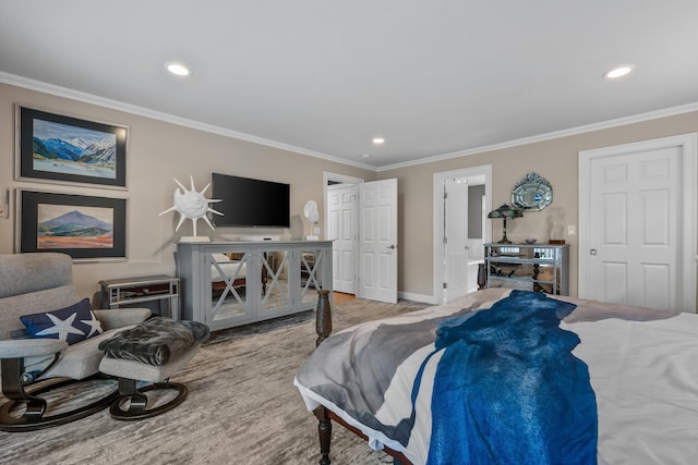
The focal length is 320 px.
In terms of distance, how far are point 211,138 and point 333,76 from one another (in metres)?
1.91

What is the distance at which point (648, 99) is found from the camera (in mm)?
2941

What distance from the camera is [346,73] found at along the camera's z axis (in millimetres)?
2447

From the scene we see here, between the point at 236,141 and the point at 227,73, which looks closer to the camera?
the point at 227,73

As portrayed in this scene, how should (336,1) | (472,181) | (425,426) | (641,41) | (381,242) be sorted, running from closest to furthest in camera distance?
1. (425,426)
2. (336,1)
3. (641,41)
4. (381,242)
5. (472,181)

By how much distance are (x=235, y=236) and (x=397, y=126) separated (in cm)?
232

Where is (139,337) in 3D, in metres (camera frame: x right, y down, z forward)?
(-1.32, 0.66, 2.00)

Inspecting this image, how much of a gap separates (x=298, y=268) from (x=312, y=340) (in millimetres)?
951

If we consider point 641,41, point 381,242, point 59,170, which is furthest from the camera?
point 381,242

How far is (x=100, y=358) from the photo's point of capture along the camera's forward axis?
6.50 ft

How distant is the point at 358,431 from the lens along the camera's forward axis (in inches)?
53.0

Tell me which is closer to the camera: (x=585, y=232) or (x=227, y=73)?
(x=227, y=73)

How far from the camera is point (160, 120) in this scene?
3316 millimetres

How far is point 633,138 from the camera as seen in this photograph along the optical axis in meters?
3.40

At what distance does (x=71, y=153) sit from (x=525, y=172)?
491 centimetres

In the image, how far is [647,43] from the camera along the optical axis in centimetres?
205

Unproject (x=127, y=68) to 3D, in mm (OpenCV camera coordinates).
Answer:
(-1659, -1231, 2387)

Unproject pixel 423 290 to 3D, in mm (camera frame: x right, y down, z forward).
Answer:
(1210, 936, 5172)

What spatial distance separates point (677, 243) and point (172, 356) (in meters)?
4.59

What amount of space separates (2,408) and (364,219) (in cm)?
440

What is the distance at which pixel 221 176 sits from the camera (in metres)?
3.71

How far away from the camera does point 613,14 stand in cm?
179

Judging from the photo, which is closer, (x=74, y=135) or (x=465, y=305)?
(x=465, y=305)
